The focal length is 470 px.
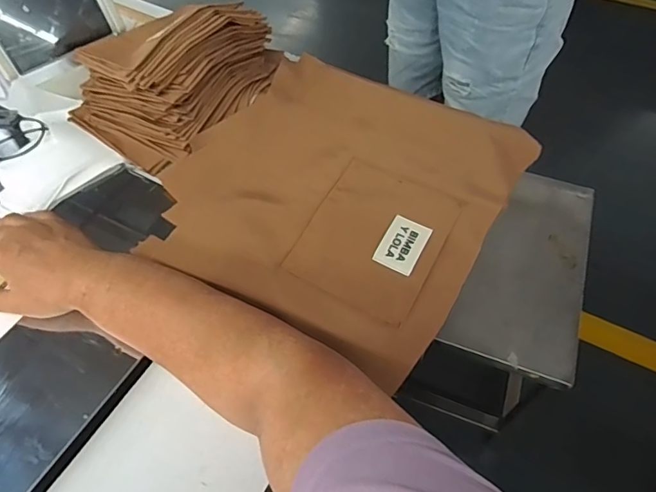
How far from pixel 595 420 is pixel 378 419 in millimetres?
1024

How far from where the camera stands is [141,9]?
74.5 cm

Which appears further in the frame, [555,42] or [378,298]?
[555,42]

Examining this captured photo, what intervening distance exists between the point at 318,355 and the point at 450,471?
0.389 ft

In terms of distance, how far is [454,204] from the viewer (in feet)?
1.69

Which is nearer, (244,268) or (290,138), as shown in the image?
(244,268)

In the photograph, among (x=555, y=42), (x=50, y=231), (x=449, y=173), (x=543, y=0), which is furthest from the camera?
(x=555, y=42)

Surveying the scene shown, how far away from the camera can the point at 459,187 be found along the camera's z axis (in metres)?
0.53

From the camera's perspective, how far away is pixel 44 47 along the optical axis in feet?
1.91

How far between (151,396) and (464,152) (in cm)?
42.7

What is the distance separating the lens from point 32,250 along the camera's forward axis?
1.387ft

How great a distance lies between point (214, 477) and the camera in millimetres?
380

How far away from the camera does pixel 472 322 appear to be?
0.89m

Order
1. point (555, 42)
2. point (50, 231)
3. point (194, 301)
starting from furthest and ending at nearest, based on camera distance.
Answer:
1. point (555, 42)
2. point (50, 231)
3. point (194, 301)

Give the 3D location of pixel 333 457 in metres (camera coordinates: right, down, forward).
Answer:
(0.003, 0.115, 0.258)

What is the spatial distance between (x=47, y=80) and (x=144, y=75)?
7.26 inches

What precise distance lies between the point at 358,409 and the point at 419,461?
0.05 metres

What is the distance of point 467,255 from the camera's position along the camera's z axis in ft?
1.62

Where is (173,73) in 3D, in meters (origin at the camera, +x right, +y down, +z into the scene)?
(-0.168, -0.188, 0.517)

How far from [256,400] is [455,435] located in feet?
3.57

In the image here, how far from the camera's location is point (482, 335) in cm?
85.9

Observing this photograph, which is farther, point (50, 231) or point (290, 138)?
point (290, 138)

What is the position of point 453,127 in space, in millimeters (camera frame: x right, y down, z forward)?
(158, -148, 596)
